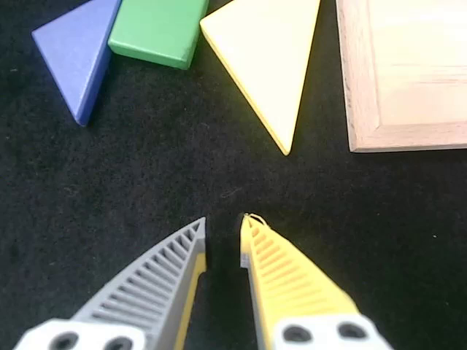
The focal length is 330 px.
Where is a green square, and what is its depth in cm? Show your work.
Pixel: (153, 30)
Edges: (116, 16), (197, 35)
Apparent size = √((197 − 116)² + (35 − 16)²) = 83 px
True size ≈ 3.6 cm
Distance from the camera = focal length × true size / apparent size = 330 × 3.6 / 83 = 14.3 cm
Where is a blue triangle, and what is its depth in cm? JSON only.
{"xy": [71, 41], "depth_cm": 14.8}
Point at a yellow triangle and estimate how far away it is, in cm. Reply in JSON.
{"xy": [260, 38], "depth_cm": 14.3}
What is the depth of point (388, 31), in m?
0.143
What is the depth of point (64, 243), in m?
0.148
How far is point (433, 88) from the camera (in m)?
0.139
